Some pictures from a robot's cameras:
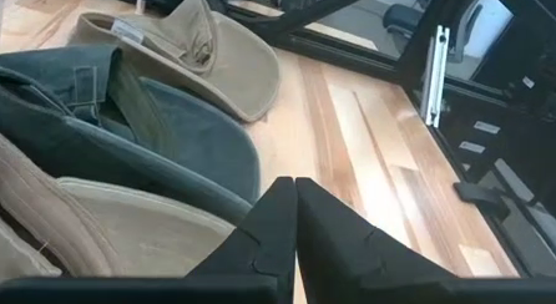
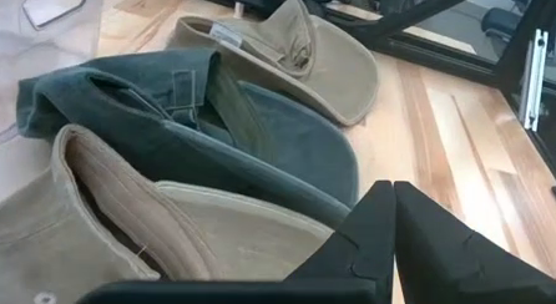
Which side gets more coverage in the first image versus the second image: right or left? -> Right
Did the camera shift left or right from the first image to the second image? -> Left
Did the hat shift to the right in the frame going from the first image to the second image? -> Yes
